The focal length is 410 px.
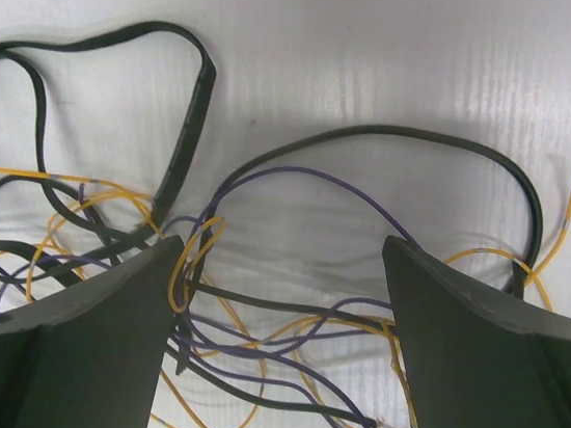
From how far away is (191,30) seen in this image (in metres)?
0.149

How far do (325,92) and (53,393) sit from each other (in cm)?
11.7

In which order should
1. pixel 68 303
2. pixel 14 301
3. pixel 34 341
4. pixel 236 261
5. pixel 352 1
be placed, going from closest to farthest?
pixel 34 341 → pixel 68 303 → pixel 352 1 → pixel 236 261 → pixel 14 301

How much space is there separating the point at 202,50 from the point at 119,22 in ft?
0.126

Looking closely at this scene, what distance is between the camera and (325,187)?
0.501 ft

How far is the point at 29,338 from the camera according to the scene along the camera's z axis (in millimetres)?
65

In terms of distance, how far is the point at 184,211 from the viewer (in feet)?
0.563

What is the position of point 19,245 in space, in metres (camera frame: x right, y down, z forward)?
(-0.129, 0.015, 0.194)

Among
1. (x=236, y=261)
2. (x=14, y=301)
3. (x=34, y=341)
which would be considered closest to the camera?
(x=34, y=341)

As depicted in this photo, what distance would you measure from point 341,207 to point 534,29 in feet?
0.273

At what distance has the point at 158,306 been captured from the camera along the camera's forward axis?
0.126 meters

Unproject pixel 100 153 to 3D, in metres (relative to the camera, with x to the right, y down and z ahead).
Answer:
(-0.081, -0.026, 0.175)

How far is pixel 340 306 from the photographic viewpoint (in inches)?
6.49

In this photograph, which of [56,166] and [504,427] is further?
[56,166]

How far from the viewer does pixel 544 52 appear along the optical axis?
0.403 feet

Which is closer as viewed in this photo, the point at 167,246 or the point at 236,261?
the point at 167,246

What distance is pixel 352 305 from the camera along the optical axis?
16.3cm

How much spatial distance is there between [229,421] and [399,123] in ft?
0.521

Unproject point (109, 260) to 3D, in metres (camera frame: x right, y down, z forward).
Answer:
(-0.080, 0.021, 0.184)

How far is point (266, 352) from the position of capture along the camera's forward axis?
0.181 m

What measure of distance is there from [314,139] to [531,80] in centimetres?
7.2

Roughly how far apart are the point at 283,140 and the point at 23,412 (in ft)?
0.371

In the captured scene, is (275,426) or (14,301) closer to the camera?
(275,426)
